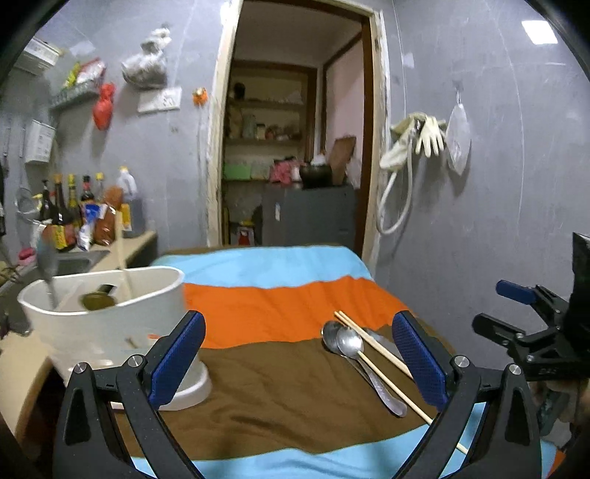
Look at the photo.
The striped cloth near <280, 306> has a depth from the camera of 357 millimeters.
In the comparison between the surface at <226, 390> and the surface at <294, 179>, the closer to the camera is the surface at <226, 390>.
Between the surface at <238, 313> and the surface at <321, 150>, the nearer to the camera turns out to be the surface at <238, 313>.
